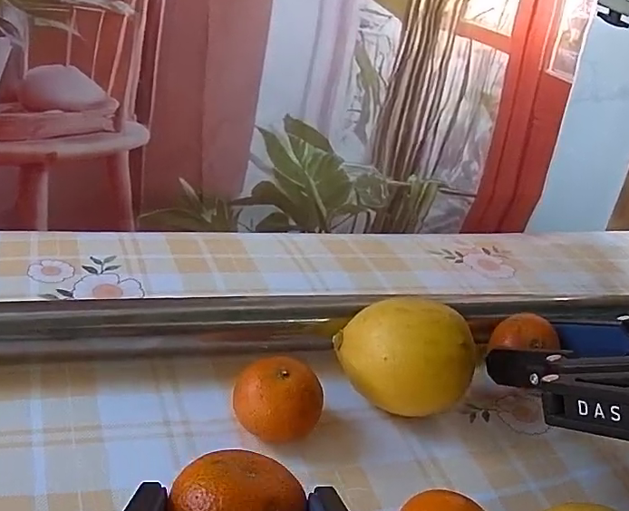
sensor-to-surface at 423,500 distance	230 mm
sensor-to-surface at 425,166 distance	796 mm
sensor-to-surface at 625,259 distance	559 mm
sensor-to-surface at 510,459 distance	302 mm
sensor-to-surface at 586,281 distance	498 mm
